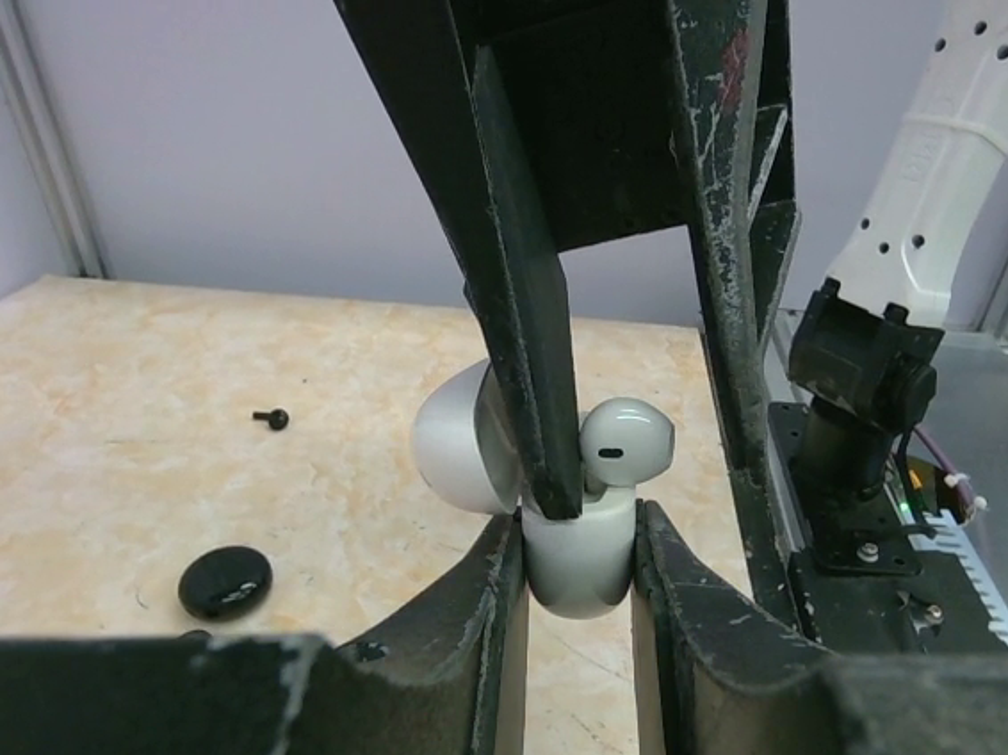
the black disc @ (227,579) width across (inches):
1.9
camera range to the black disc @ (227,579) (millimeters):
391
